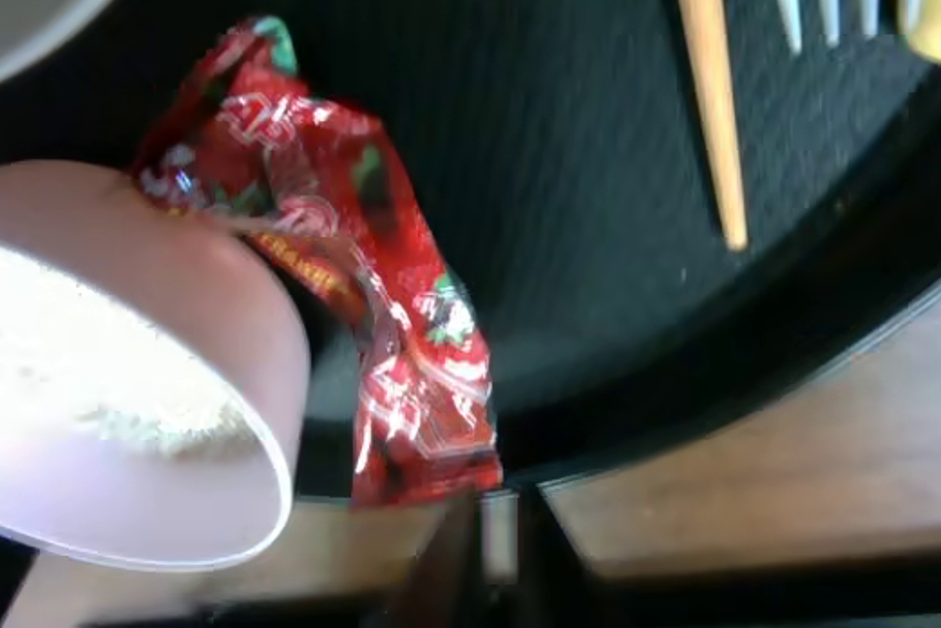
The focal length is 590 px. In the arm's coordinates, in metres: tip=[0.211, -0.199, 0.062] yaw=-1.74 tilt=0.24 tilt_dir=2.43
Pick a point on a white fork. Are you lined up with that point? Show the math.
White fork: at (824, 4)
Where the gripper would land: (535, 272)
Gap right in the image ~ 0.048 m
Gap up in the image ~ 0.064 m
Image right, in the arm's axes = (cos(yaw), sin(yaw)) = (cos(-1.74), sin(-1.74)) = (-0.168, -0.986)
Image up, in the arm's axes = (-sin(yaw), cos(yaw)) = (0.986, -0.168)
Move = gap right * image right + gap up * image up = 0.048 * (-0.168, -0.986) + 0.064 * (0.986, -0.168) = (0.055, -0.058) m
Goal = tip + move = (0.211, -0.199) + (0.055, -0.058) = (0.266, -0.257) m
Distance to move = sqrt(0.055**2 + (-0.058)**2) = 0.080 m
Lined up (within 0.02 m)? 0.080 >= 0.02, so no
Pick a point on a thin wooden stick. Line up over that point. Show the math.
Thin wooden stick: at (710, 102)
Where the gripper would land: (535, 272)
Gap right in the image ~ 0.033 m
Gap up in the image ~ 0.046 m
Image right, in the arm's axes = (cos(yaw), sin(yaw)) = (cos(-1.74), sin(-1.74)) = (-0.168, -0.986)
Image up, in the arm's axes = (-sin(yaw), cos(yaw)) = (0.986, -0.168)
Move = gap right * image right + gap up * image up = 0.033 * (-0.168, -0.986) + 0.046 * (0.986, -0.168) = (0.040, -0.040) m
Goal = tip + move = (0.211, -0.199) + (0.040, -0.040) = (0.251, -0.239) m
Distance to move = sqrt(0.040**2 + (-0.040)**2) = 0.057 m
Lined up before the move (within 0.02 m)? 0.057 >= 0.02, so no
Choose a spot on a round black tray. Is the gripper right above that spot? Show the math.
Round black tray: at (650, 286)
Where the gripper would land: (535, 272)
Gap right in the image ~ 0.029 m
Gap up in the image ~ -0.002 m
Image right, in the arm's axes = (cos(yaw), sin(yaw)) = (cos(-1.74), sin(-1.74)) = (-0.168, -0.986)
Image up, in the arm's axes = (-sin(yaw), cos(yaw)) = (0.986, -0.168)
Move = gap right * image right + gap up * image up = 0.029 * (-0.168, -0.986) + (-0.002) * (0.986, -0.168) = (-0.007, -0.028) m
Goal = tip + move = (0.211, -0.199) + (-0.007, -0.028) = (0.204, -0.227) m
Distance to move = sqrt((-0.007)**2 + (-0.028)**2) = 0.029 m
Lined up (within 0.02 m)? 0.029 >= 0.02, so no
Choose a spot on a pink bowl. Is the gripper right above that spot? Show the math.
Pink bowl: at (199, 350)
Where the gripper would land: (535, 272)
Gap right in the image ~ -0.059 m
Gap up in the image ~ 0.009 m (as if seen from straight overhead; perspective puts the point's pixel below the landing spot)
Image right, in the arm's axes = (cos(yaw), sin(yaw)) = (cos(-1.74), sin(-1.74)) = (-0.168, -0.986)
Image up, in the arm's axes = (-sin(yaw), cos(yaw)) = (0.986, -0.168)
Move = gap right * image right + gap up * image up = -0.059 * (-0.168, -0.986) + 0.009 * (0.986, -0.168) = (0.019, 0.057) m
Goal = tip + move = (0.211, -0.199) + (0.019, 0.057) = (0.230, -0.142) m
Distance to move = sqrt(0.019**2 + 0.057**2) = 0.060 m
Lined up (within 0.02 m)? 0.060 >= 0.02, so no
